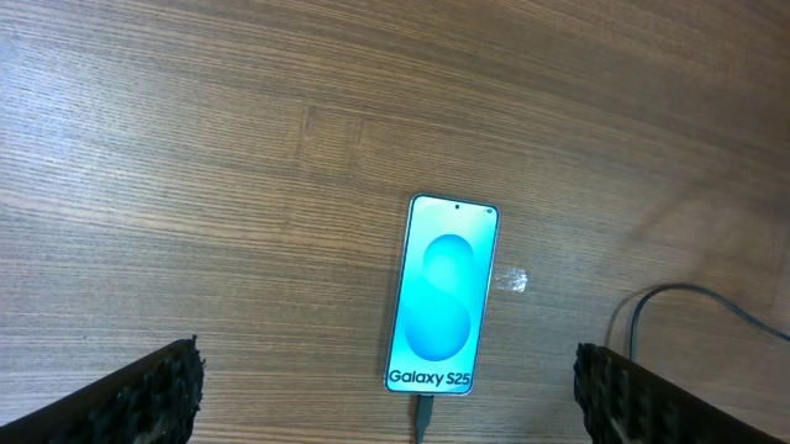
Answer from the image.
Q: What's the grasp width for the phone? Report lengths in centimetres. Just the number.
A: 6.9
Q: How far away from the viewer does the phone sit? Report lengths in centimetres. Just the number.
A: 29.4
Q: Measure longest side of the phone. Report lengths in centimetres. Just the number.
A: 14.5
